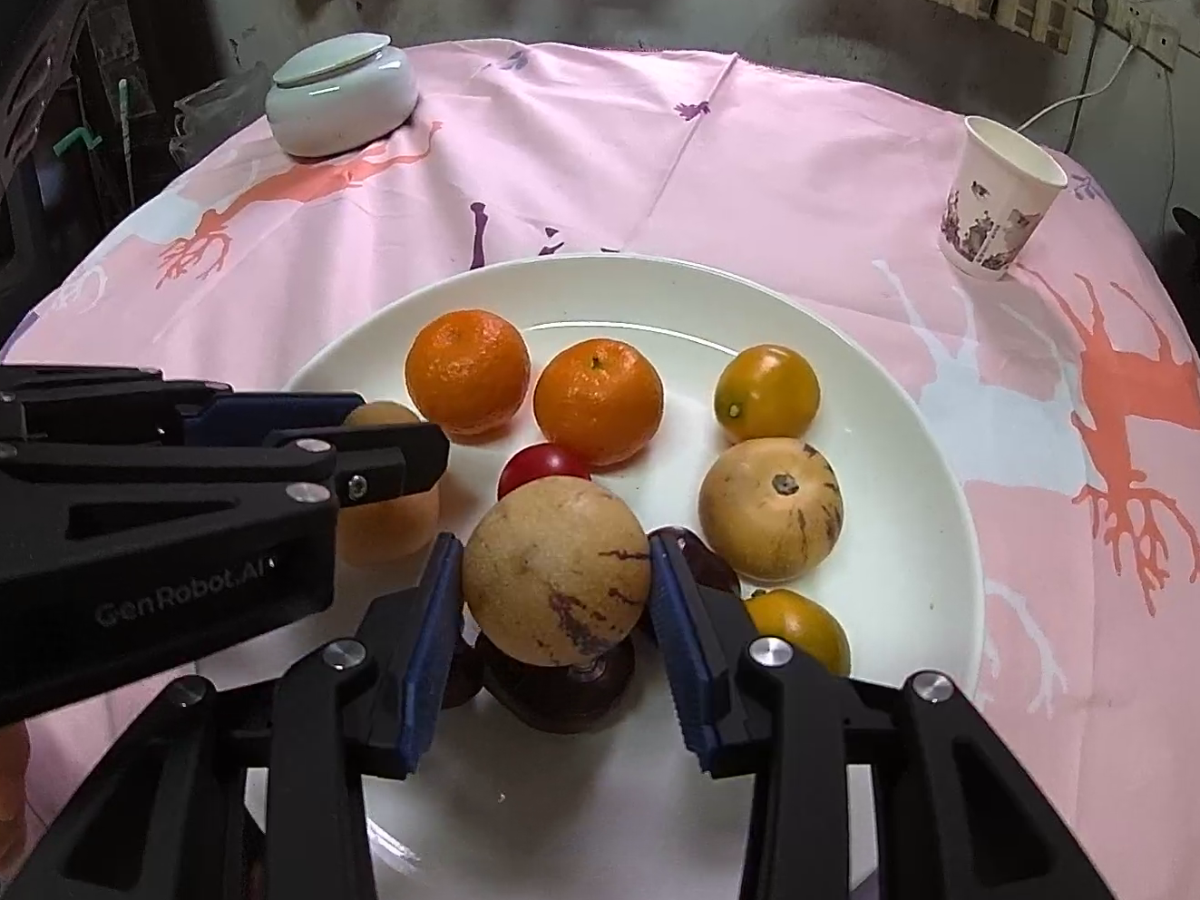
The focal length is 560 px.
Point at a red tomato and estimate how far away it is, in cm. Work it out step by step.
Pixel: (549, 458)
Opposite edges: (501, 475), (580, 458)
Span in pixels = √((580 - 501)² + (475 - 458)²) = 81 px
Real span ≈ 2.6 cm
Distance = focal length · real span / span in pixels = 560 · 2.6 / 81 = 18.0 cm
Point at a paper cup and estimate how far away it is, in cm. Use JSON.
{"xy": [1008, 184], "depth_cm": 20.9}
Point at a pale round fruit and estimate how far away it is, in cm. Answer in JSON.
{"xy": [554, 569], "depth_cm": 10.3}
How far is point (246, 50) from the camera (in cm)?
112.3
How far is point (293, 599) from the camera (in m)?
0.069
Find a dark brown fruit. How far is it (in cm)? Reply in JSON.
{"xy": [564, 700], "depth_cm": 13.1}
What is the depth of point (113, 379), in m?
0.109
